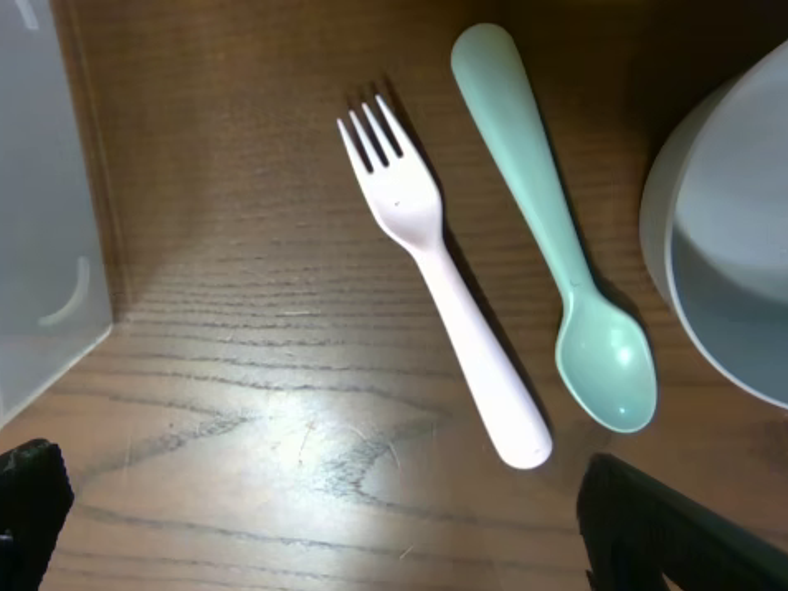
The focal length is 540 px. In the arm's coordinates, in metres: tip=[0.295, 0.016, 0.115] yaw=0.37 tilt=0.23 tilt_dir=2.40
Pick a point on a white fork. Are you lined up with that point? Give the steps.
White fork: pixel (398, 189)
Where the gripper would land: (349, 310)
Offset right in the image ≈ 0.018 m
Offset up in the image ≈ 0.049 m
Image right, in the arm's axes = (cos(yaw), sin(yaw)) = (cos(0.37), sin(0.37)) = (0.932, 0.362)
Image up, in the arm's axes = (-sin(yaw), cos(yaw)) = (-0.362, 0.932)
Move = offset right × image right + offset up × image up = 0.018 × (0.932, 0.362) + 0.049 × (-0.362, 0.932) = (-0.001, 0.052) m
New position = tip + move = (0.295, 0.016) + (-0.001, 0.052) = (0.294, 0.068) m
Distance to move = √((-0.001)² + 0.052²) = 0.052 m
Lined up (within 0.02 m)? 0.052 ≥ 0.02, so no
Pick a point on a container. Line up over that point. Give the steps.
Container: pixel (744, 208)
Where the gripper would land: (349, 310)
Offset right in the image ≈ 0.140 m
Offset up in the image ≈ 0.043 m
Image right, in the arm's axes = (cos(yaw), sin(yaw)) = (cos(0.37), sin(0.37)) = (0.932, 0.362)
Image up, in the arm's axes = (-sin(yaw), cos(yaw)) = (-0.362, 0.932)
Move = offset right × image right + offset up × image up = 0.140 × (0.932, 0.362) + 0.043 × (-0.362, 0.932) = (0.115, 0.091) m
New position = tip + move = (0.295, 0.016) + (0.115, 0.091) = (0.410, 0.107) m
Distance to move = √(0.115² + 0.091²) = 0.147 m
Lined up already (within 0.02 m)? 0.147 ≥ 0.02, so no
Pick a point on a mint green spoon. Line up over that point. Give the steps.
Mint green spoon: pixel (605, 362)
Where the gripper would land: (349, 310)
Offset right in the image ≈ 0.098 m
Offset up in the image ≈ -0.015 m
Image right, in the arm's axes = (cos(yaw), sin(yaw)) = (cos(0.37), sin(0.37)) = (0.932, 0.362)
Image up, in the arm's axes = (-sin(yaw), cos(yaw)) = (-0.362, 0.932)
Move = offset right × image right + offset up × image up = 0.098 × (0.932, 0.362) + (-0.015) × (-0.362, 0.932) = (0.097, 0.021) m
New position = tip + move = (0.295, 0.016) + (0.097, 0.021) = (0.392, 0.037) m
Distance to move = √(0.097² + 0.021²) = 0.099 m
Lined up already (within 0.02 m)? 0.099 ≥ 0.02, so no
